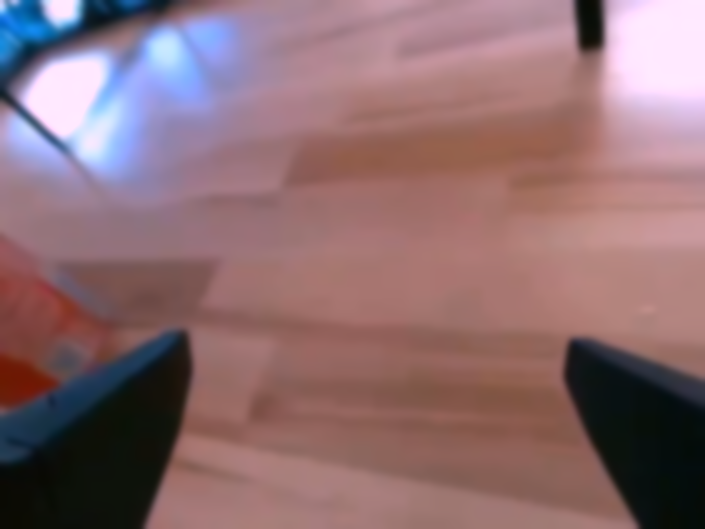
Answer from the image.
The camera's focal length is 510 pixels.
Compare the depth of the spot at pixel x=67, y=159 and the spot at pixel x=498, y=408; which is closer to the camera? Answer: the spot at pixel x=498, y=408
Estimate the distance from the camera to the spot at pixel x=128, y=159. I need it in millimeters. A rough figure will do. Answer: about 365 millimeters
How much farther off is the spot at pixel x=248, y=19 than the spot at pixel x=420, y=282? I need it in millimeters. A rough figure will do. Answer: about 217 millimeters
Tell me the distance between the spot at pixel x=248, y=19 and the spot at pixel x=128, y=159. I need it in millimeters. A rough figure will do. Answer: about 157 millimeters
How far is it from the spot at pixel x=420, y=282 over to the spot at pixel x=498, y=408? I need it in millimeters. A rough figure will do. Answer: about 59 millimeters
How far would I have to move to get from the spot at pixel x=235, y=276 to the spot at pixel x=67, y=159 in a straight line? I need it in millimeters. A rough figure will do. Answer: about 259 millimeters
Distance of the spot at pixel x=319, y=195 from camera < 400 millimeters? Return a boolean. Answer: true
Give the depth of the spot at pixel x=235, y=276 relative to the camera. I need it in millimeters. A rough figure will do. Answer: about 247 millimeters
